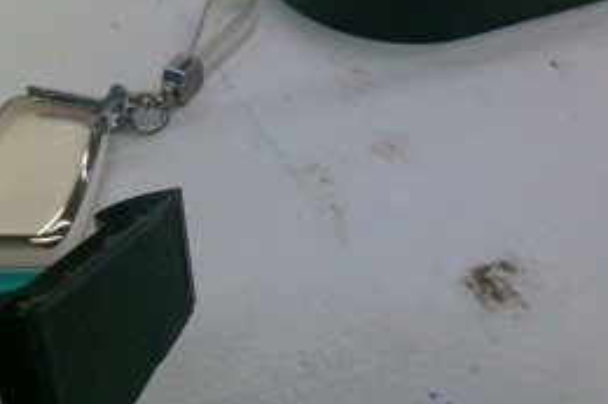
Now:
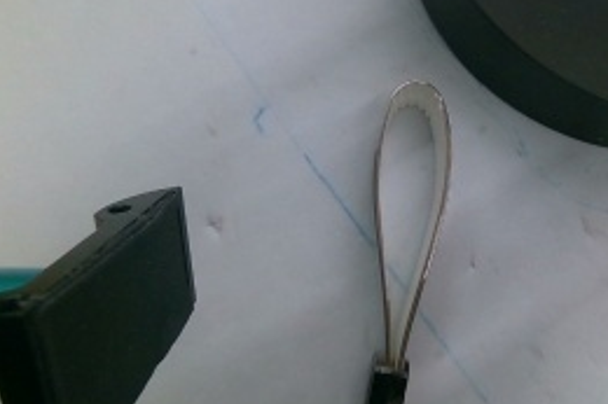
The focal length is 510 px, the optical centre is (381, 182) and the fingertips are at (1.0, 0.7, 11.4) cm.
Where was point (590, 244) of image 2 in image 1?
[333, 66]
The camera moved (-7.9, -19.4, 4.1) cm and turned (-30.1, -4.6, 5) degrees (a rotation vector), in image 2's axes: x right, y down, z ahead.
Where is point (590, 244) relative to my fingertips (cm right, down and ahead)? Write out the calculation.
Same point in image 1: (333, 66)
Lens distortion: small
Corrected for the turn = (333, 66) rotated by (30.1, 4.6, -5) degrees = (339, -285)
Disparity in y = -285 - 244 = -529 px
Pixels from centre = -285 - 182 = -467 px
Depth = (focal length * move down - pixels from centre * move ahead) / disparity = (510 * (-19.4) - (-467) * 4.1) / (-529) = (-9894 - (-1914.7)) / (-529) = -7979.3 / (-529) = 15.1 cm
Right of the camera = (x - centre x) * depth / focal length = (590 - 381) * 15.1 / 510 = 6.2 cm
Down from the camera = (y - centre y) * depth / focal length = (244 - 182) * 15.1 / 510 = 1.8 cm
Offset = (right, down, depth) - fingertips = (6.2, 1.8, 15.1) - (1.0, 0.7, 11.4) = (5.2, 1.1, 3.7) cm
Between the fingers? no
